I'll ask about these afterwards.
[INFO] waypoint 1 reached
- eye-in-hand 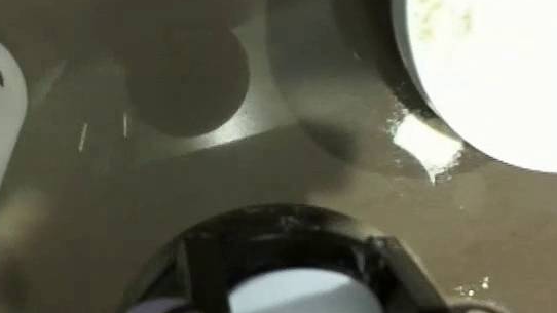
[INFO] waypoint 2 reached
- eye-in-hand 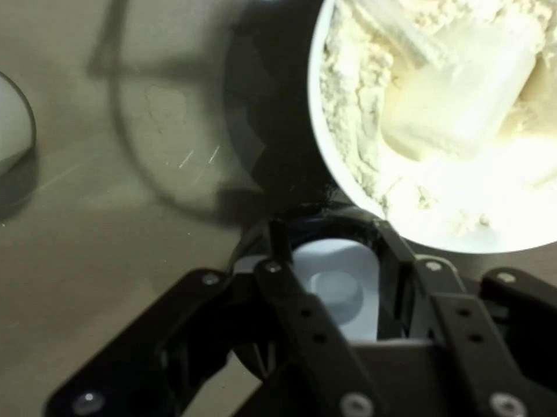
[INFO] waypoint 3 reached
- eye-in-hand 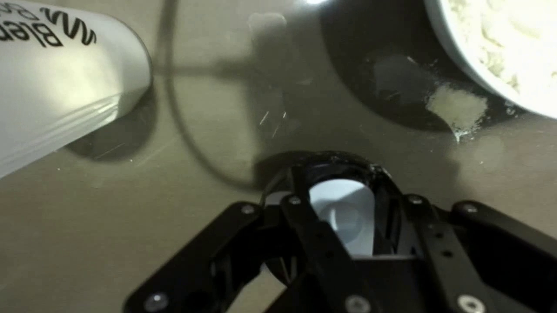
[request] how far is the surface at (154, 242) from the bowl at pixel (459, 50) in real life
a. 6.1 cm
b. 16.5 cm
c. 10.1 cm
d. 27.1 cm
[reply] d
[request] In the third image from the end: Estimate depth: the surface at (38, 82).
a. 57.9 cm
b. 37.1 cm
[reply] b
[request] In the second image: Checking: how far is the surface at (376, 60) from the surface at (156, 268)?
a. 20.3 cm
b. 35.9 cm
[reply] a
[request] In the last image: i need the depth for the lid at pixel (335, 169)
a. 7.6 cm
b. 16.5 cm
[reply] b
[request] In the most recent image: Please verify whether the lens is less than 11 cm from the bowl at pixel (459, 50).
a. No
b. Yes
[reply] a
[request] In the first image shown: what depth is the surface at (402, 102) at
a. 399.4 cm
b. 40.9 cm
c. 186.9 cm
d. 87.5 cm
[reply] b
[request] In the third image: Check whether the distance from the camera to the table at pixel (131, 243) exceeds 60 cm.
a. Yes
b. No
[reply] b
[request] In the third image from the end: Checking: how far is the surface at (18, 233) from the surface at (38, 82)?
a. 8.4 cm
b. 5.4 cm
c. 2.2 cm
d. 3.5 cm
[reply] a
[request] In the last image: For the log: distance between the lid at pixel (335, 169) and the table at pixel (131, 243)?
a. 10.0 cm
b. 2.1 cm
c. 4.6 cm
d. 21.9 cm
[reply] d
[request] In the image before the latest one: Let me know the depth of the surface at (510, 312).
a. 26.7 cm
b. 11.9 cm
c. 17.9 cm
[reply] b
